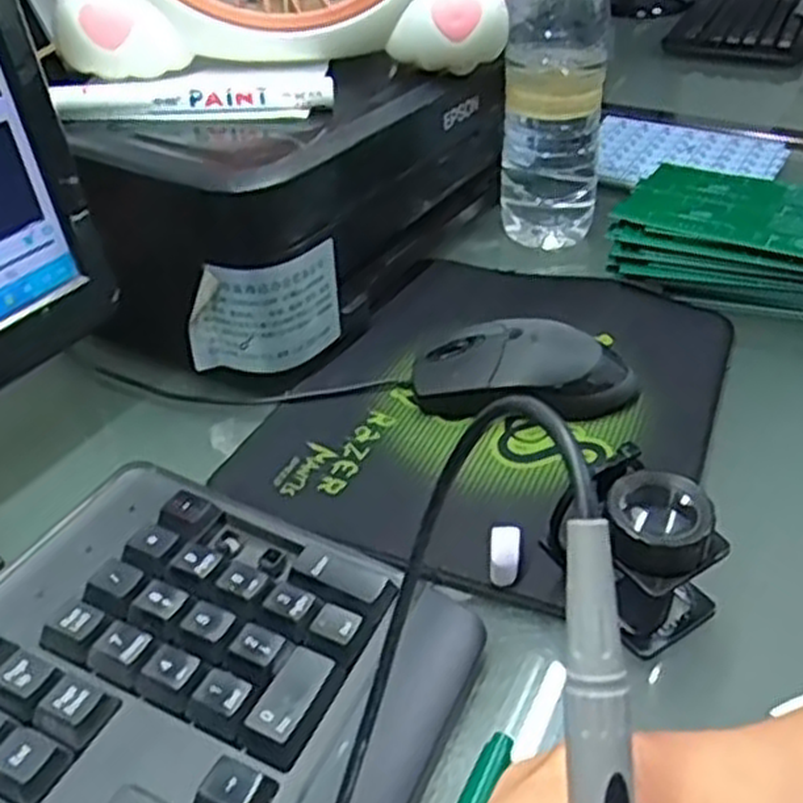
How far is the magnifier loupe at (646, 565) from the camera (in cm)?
32.4
